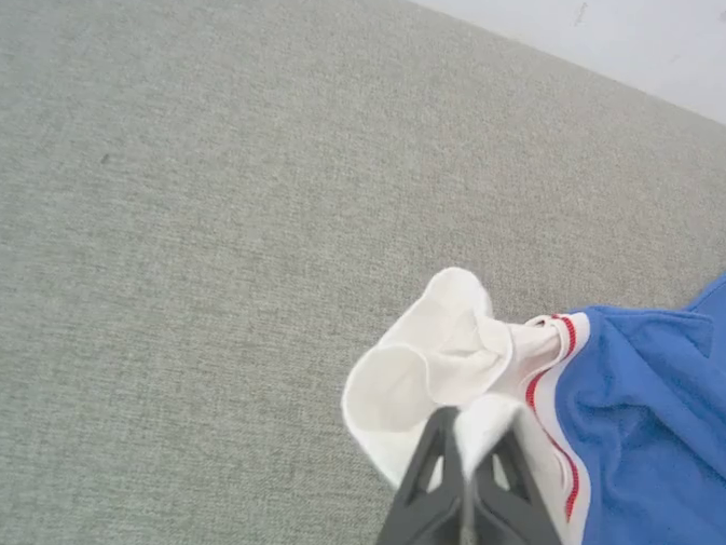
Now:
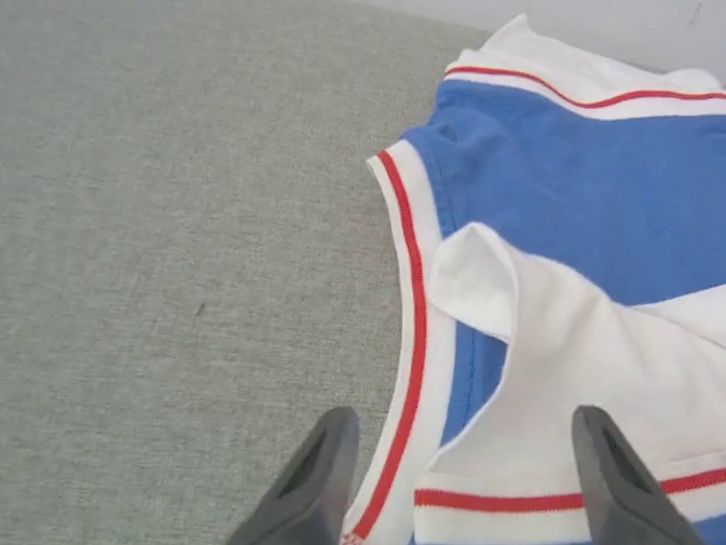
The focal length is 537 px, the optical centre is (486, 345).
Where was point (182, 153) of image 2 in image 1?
[96, 38]
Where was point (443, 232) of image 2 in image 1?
moved
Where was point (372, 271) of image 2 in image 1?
[266, 150]
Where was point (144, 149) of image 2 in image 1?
[59, 30]
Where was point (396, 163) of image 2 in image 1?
moved
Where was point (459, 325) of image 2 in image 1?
moved
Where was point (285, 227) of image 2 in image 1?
[189, 107]
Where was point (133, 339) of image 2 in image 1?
[39, 174]
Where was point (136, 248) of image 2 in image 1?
[47, 106]
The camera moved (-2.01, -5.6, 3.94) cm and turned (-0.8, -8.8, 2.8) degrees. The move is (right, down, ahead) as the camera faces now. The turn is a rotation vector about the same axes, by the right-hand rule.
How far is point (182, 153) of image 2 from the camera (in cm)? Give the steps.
Same point in image 1: (96, 38)
Lens distortion: too large to triangulate
Depth: about 22.2 cm
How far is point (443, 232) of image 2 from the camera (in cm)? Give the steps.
Same point in image 1: it moved, so can't triangulate
Depth: about 20.8 cm
